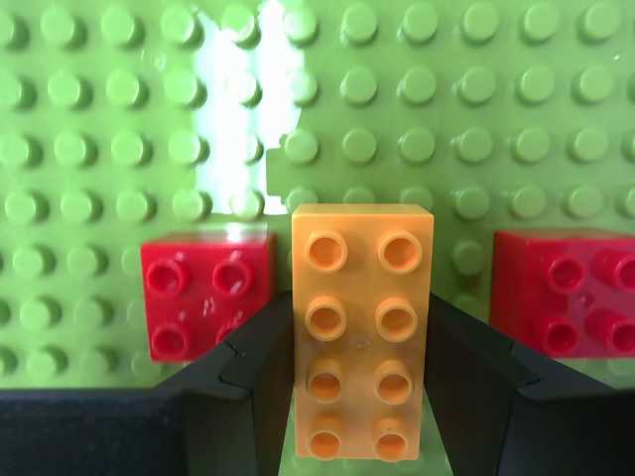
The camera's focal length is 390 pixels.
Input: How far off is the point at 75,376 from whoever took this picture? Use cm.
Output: That's 12.4 cm.
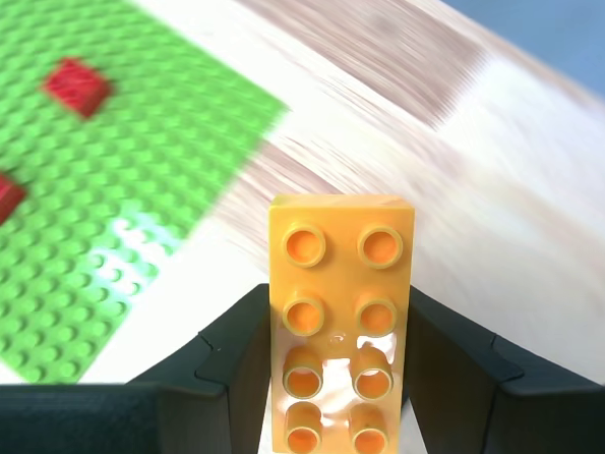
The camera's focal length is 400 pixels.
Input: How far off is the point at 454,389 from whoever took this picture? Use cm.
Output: That's 7.1 cm.
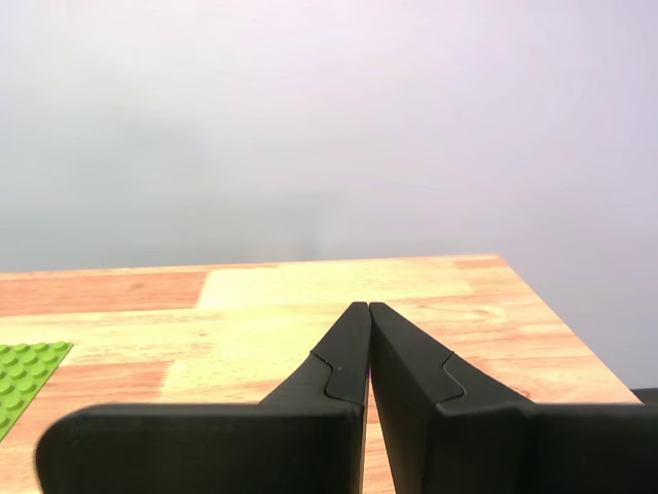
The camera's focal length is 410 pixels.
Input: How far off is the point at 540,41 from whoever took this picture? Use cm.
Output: That's 89.8 cm.
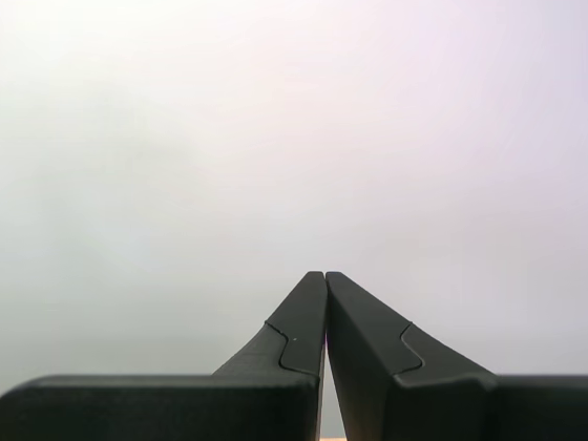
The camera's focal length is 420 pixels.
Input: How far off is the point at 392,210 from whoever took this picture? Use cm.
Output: That's 91.6 cm.
